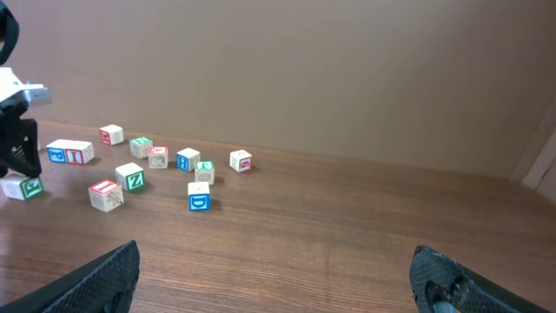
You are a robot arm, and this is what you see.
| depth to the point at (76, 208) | 383 mm |
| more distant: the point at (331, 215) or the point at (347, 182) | the point at (347, 182) |
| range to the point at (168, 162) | 525 mm |
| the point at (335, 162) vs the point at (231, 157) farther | the point at (335, 162) |
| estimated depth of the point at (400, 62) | 539 mm |
